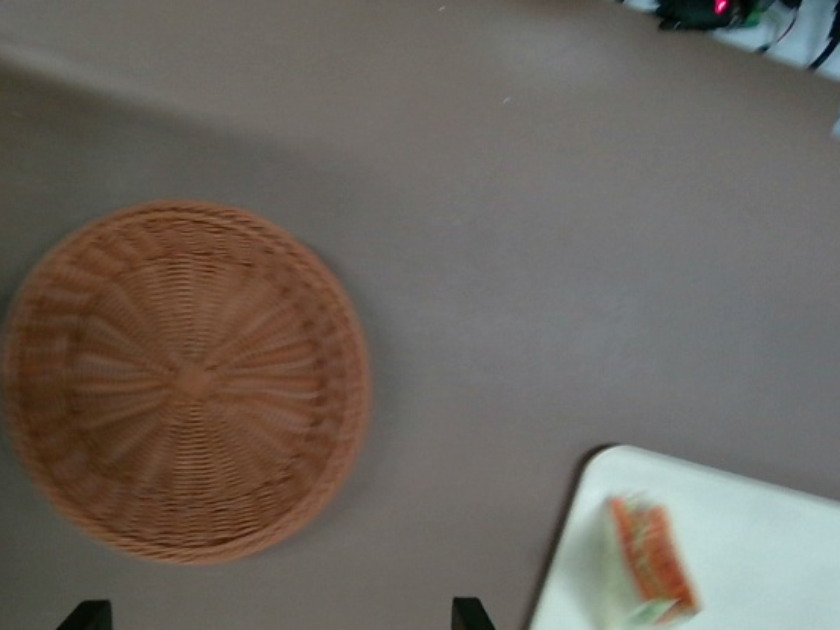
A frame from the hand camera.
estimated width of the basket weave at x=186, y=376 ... 0.291 metres.
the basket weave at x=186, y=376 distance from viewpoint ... 0.503 metres.
